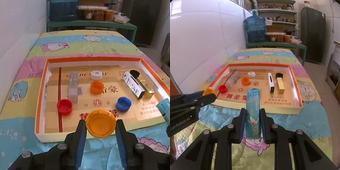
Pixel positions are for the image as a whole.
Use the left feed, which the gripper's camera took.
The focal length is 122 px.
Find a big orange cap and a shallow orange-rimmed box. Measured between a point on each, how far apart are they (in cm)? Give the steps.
Big orange cap: at (101, 123), depth ≈ 12.4 cm
Shallow orange-rimmed box: at (95, 59), depth ≈ 34.9 cm
Offset in the image plane ≈ 13.0 cm
Depth offset = 34.9 − 12.4 = 22.5 cm
Total distance = √(offset in the image plane² + depth offset²) = √(13.0² + 22.5²) = 26.0 cm
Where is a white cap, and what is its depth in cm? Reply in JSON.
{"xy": [96, 74], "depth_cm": 30.5}
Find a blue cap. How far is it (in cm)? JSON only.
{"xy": [123, 103], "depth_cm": 25.4}
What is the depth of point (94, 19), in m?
0.948
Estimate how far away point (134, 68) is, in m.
0.382
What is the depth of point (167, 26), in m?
1.760
